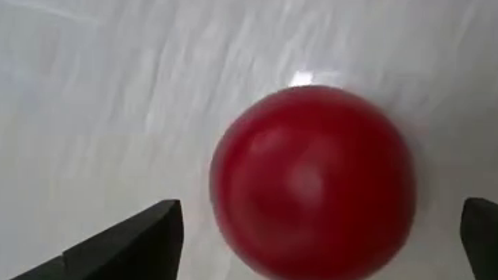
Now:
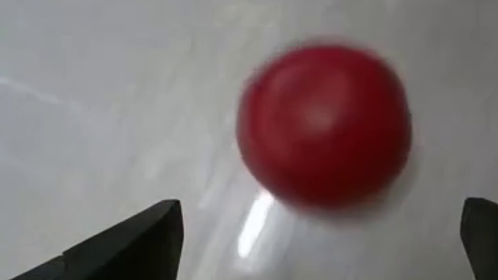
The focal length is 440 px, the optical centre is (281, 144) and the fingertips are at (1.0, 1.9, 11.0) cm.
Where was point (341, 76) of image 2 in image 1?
[324, 138]
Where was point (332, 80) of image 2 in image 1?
[312, 142]
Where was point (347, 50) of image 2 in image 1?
[329, 104]
